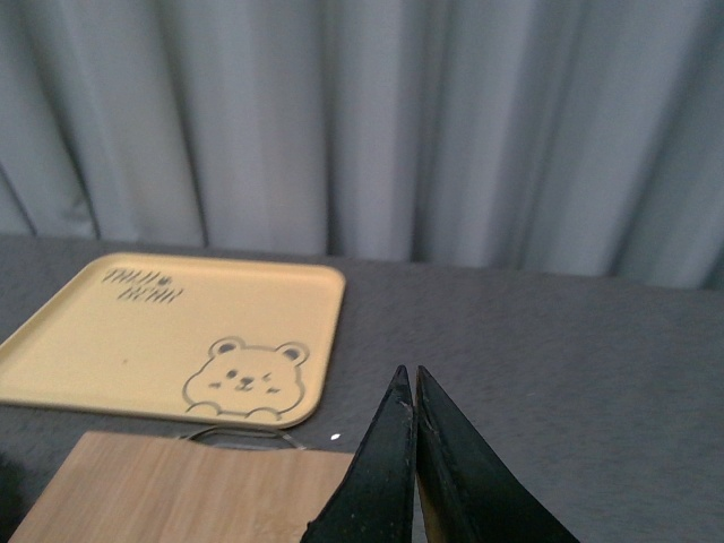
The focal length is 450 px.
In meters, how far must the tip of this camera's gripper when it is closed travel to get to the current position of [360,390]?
0.302

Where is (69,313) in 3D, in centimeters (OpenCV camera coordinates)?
(-30.9, 3.9, 47.1)

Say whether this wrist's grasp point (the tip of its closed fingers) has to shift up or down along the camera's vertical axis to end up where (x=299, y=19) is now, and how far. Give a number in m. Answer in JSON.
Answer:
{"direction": "up", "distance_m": 0.268}

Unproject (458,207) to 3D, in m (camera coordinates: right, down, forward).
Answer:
(0.119, -0.086, 0.557)

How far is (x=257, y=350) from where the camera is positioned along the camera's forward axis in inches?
16.84

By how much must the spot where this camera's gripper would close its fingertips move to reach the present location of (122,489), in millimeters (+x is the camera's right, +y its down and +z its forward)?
(-168, 119, 197)

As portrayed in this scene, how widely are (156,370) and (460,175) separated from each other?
0.388 metres

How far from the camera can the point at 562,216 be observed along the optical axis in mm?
552

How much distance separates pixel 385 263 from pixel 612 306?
10.39 inches

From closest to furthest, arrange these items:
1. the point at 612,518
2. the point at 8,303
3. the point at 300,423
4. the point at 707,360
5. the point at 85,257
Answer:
the point at 612,518 < the point at 300,423 < the point at 707,360 < the point at 8,303 < the point at 85,257

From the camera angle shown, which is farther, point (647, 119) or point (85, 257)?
point (85, 257)

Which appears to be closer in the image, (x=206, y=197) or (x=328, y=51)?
(x=328, y=51)

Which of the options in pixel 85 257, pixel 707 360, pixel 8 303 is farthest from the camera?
pixel 85 257

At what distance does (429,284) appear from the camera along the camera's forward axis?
53.1cm

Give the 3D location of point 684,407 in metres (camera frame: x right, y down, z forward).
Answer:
(0.275, 0.112, 0.381)

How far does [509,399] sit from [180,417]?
0.272 meters

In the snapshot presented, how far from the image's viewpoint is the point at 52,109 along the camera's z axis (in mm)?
517

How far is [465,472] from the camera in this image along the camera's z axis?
6.8cm

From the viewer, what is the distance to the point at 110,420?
1.188ft

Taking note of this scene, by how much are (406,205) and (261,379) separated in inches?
10.71

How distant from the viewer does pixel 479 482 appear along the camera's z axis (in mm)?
66

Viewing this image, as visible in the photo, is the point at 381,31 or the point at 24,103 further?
the point at 24,103

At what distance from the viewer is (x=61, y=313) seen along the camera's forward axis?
0.470 meters

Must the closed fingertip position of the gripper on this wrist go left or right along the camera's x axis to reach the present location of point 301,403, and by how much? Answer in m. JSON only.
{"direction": "left", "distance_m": 0.059}

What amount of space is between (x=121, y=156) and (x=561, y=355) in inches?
20.20

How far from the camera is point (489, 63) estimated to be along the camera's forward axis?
17.98 inches

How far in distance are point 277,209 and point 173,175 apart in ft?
0.412
